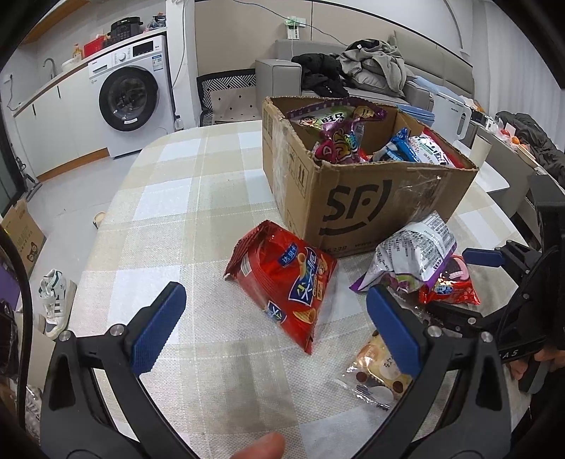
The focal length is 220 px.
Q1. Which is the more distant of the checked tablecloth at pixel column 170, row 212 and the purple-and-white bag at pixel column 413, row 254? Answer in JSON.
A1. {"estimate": "checked tablecloth"}

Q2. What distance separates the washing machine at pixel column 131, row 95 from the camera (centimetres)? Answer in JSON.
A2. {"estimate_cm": 152.9}

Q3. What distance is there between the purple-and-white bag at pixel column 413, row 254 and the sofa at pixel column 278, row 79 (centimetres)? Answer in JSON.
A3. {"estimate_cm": 180.2}

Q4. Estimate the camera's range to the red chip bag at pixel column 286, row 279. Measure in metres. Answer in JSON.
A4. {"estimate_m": 0.172}

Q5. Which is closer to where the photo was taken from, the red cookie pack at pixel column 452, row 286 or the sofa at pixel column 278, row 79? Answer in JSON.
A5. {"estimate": "red cookie pack"}

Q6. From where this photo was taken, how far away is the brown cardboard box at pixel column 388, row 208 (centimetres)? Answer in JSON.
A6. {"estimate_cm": 20.9}

